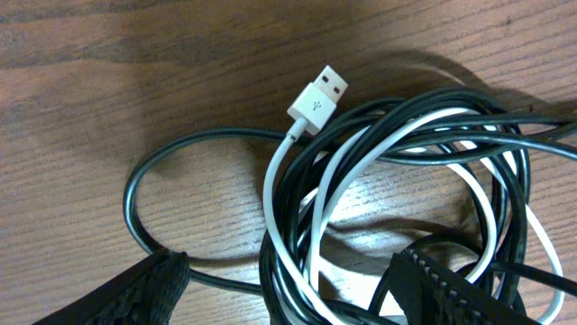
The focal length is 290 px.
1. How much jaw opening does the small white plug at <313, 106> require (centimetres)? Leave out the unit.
1.3
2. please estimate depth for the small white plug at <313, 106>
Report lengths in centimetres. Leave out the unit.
10.4
